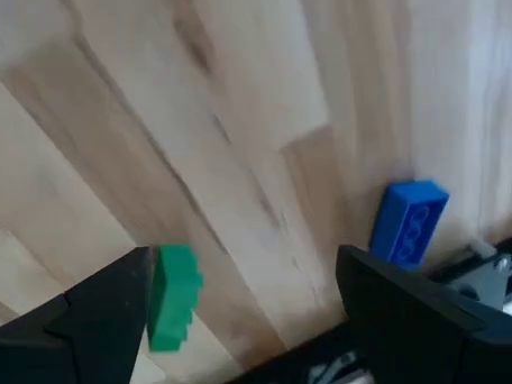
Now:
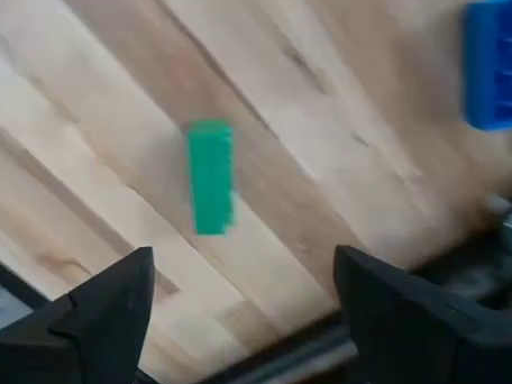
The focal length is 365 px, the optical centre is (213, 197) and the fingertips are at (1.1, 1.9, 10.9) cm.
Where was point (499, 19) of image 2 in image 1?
[410, 208]
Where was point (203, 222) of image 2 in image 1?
[163, 340]
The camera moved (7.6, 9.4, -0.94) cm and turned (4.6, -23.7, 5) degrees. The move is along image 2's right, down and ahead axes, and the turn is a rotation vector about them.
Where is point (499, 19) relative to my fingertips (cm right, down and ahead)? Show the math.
Match in image 1: (410, 208)
Lens distortion: small
Without the rotation = (410, 208) rotated by (-4.6, 23.7, -5) degrees = (685, 216)
Shift in y = 216 - 19 = 197 px
Pixels from centre = 216 - 197 = 19 px
Depth = (focal length * move down - pixels from centre * move ahead) / shift = (365 * 9.4 - 19 * (-0.94)) / 197 = (3431 - (-17.86)) / 197 = 3448.86 / 197 = 17.5 cm
Right of the camera: about 13.9 cm
Down from the camera: about -8.6 cm
From the fingertips = (right, down, depth) - fingertips = (13.9, -8.6, 17.5) - (1.1, 1.9, 10.9) = (12.8, -10.5, 6.6) cm
Between the fingers? no
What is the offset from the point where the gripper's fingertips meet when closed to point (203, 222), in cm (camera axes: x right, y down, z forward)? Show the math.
Match in image 1: (163, 340)
Lens distortion: small
Without the rotation = (163, 340) rotated by (-4.6, 23.7, -5) degrees = (333, 379)
Shift in y = 379 - 222 = 157 px
Pixels from centre = 379 - 197 = 182 px
Depth = (focal length * move down - pixels from centre * move ahead) / shift = (365 * 9.4 - 182 * (-0.94)) / 157 = (3431 - (-171.08)) / 157 = 3602.08 / 157 = 22.9 cm
Right of the camera = (x - centre x) * depth / focal length = (203 - 213) * 22.9 / 365 = -0.6 cm
Down from the camera = (y - centre y) * depth / focal length = (222 - 197) * 22.9 / 365 = 1.6 cm
From the fingertips = (right, down, depth) - fingertips = (-0.6, 1.6, 22.9) - (1.1, 1.9, 10.9) = (-1.7, -0.3, 12.0) cm
Between the fingers? no
